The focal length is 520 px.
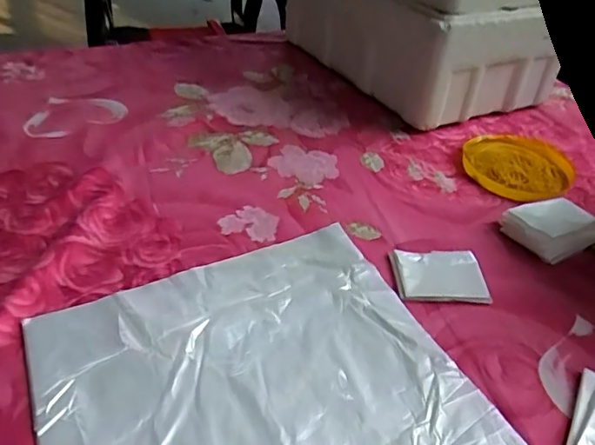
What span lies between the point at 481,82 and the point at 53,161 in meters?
0.547

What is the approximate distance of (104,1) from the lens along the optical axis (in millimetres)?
1263

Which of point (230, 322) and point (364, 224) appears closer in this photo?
point (230, 322)

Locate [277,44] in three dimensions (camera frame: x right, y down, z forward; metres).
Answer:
(-0.034, -0.298, 0.867)

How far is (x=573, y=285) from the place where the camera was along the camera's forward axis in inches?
19.85

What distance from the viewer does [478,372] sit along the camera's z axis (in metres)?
0.418

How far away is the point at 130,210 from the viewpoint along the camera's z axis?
1.803 feet

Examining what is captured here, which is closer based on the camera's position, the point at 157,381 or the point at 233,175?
the point at 157,381

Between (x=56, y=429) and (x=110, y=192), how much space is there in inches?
10.92

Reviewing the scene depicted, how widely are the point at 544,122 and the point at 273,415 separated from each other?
0.586 meters

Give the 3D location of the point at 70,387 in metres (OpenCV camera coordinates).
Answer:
(-0.166, 0.121, 0.379)

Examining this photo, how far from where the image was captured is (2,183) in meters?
0.578

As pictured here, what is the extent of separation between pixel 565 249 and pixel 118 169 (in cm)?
48.8

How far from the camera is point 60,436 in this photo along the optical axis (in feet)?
1.169

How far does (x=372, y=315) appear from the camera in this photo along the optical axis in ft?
1.485

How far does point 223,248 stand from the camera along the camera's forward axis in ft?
1.671

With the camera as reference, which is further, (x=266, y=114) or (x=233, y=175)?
(x=266, y=114)

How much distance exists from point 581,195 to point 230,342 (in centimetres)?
46.0

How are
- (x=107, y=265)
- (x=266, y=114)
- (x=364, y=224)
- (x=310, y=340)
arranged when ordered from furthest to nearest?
(x=266, y=114) > (x=364, y=224) > (x=107, y=265) > (x=310, y=340)

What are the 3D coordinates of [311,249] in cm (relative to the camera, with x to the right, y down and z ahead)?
(1.4, 2.7, 50.4)

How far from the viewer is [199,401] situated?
1.247 feet

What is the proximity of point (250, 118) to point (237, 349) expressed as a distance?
1.256 ft

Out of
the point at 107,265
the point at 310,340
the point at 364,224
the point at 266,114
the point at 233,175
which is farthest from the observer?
the point at 266,114
